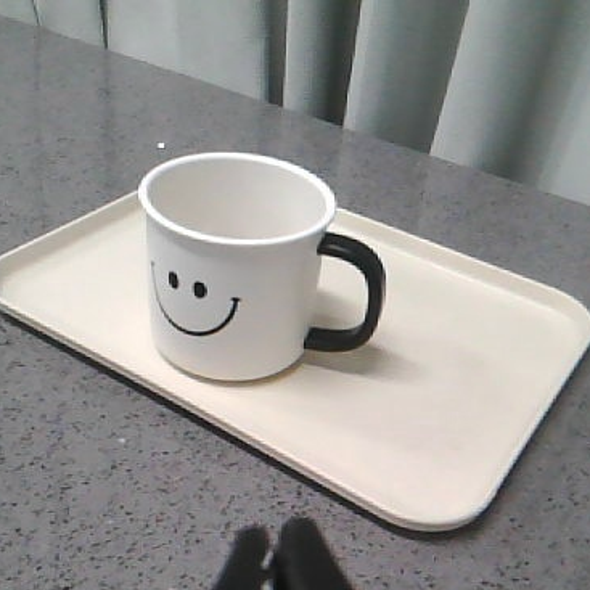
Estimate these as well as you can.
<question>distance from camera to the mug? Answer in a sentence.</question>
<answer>It's about 43.0 cm away.</answer>
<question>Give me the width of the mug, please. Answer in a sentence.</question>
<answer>I'd say 10.8 cm.</answer>
